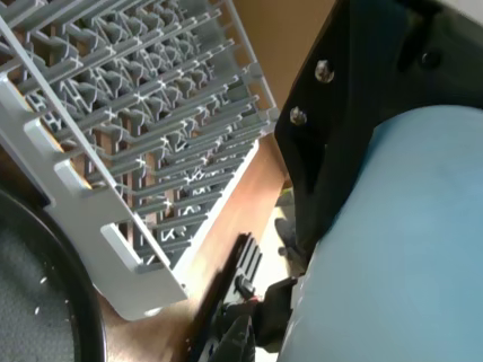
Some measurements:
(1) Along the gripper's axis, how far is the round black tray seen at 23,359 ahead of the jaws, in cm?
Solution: 15.4
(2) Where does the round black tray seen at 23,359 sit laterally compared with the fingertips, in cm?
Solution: left by 22.4
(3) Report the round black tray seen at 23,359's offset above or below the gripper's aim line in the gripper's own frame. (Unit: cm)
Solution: down by 19.1
